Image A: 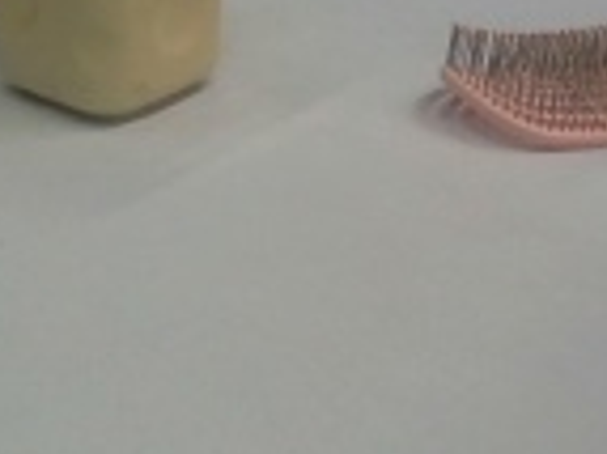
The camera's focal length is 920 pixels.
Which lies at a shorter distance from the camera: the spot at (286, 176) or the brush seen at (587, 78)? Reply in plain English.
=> The spot at (286, 176) is in front.
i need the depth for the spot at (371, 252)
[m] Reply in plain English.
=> Maybe 0.313m.
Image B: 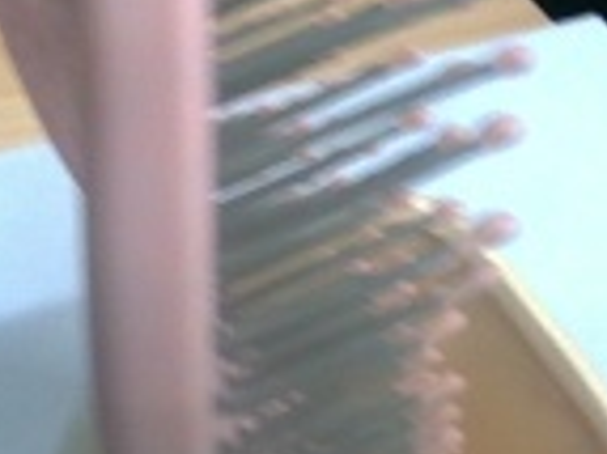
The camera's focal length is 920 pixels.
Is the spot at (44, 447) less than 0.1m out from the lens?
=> no
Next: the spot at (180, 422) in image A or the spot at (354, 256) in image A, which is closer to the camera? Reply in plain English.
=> I'd say the spot at (180, 422) in image A.
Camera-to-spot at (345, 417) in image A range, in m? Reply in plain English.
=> That's 0.243m.
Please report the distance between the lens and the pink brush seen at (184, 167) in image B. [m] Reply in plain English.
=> The depth is 0.049m.
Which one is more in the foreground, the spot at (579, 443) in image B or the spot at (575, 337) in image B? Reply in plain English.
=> The spot at (579, 443) in image B is closest.
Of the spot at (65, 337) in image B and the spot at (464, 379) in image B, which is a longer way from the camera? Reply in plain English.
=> Looks like the spot at (65, 337) in image B.
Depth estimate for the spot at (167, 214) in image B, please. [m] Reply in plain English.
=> Maybe 0.049m.
